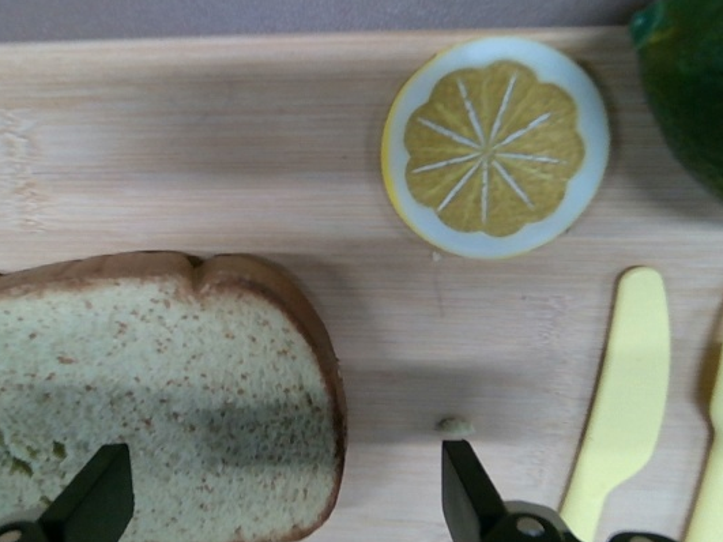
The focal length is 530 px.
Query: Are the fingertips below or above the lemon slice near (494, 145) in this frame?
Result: Below.
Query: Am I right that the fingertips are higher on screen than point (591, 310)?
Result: No.
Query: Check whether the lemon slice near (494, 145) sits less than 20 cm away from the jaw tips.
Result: Yes.
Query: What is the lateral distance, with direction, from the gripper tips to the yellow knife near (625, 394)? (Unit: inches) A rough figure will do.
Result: right: 4
